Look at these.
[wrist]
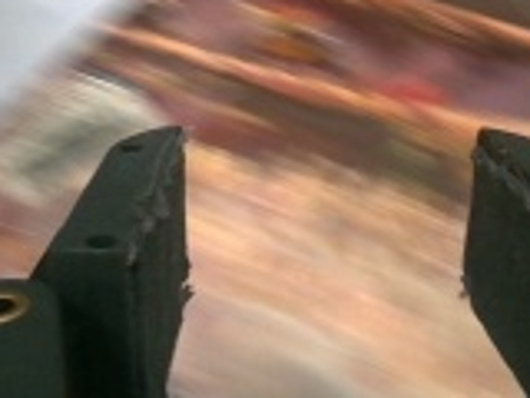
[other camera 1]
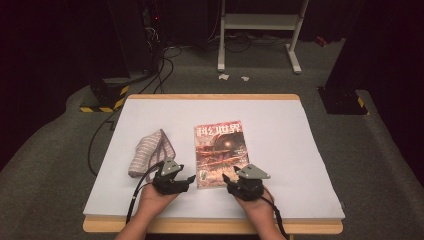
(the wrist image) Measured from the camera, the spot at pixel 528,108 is 174 millimetres away.
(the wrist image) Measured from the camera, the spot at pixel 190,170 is 168 millimetres away.
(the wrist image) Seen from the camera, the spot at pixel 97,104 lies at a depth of 182 millimetres.
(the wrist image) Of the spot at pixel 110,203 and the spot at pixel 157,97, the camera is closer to the spot at pixel 110,203.
